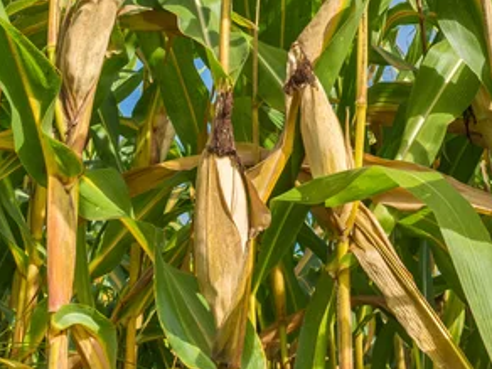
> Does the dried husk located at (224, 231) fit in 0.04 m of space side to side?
no
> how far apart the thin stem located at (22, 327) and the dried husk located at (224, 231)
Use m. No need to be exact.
0.4 m
